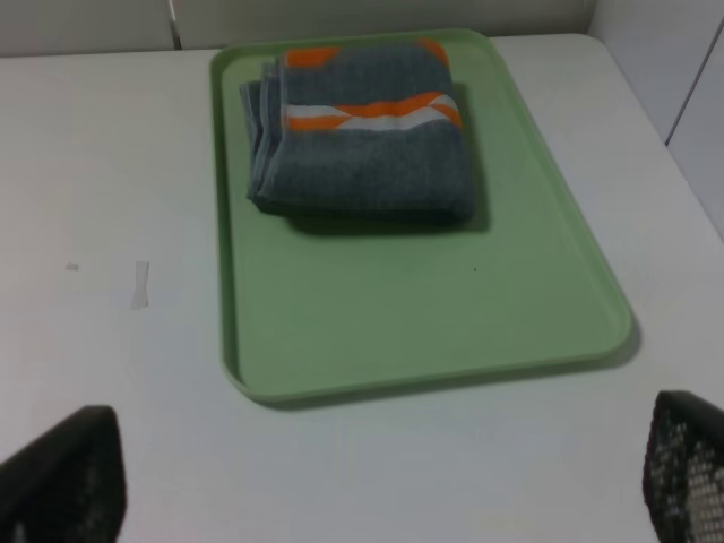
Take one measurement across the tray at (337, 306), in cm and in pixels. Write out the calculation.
True size: about 25.4 cm
Edges: (218, 228), (567, 189)
Size in the image = sqrt((567 - 218)^2 + (228 - 189)^2) = 351 px
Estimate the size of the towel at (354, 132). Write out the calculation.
True size: about 14.3 cm
Edges: (261, 135), (459, 130)
Size in the image = sqrt((459 - 261)^2 + (135 - 130)^2) = 198 px
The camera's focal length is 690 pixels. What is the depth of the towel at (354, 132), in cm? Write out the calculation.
Distance from the camera = focal length * true size / size in the image = 690 * 14.3 / 198 = 49.8 cm
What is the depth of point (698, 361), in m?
0.431
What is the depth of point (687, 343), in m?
0.439
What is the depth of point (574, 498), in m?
0.376
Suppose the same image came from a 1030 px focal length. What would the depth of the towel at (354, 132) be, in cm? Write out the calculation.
Distance from the camera = focal length * true size / size in the image = 1030 * 14.3 / 198 = 74.4 cm
